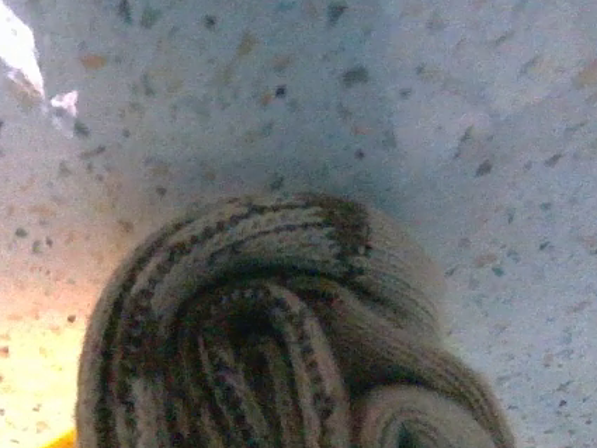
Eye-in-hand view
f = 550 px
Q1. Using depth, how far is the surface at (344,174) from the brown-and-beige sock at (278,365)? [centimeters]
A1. I get 2.7cm.

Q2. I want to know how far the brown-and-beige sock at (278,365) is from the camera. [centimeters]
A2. Roughly 6.7cm from the viewpoint.

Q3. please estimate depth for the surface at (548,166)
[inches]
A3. Approximately 3.1in.

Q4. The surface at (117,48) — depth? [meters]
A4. That's 0.060m.

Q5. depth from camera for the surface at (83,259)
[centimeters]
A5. That's 7.9cm.

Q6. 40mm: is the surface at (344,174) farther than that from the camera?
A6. yes

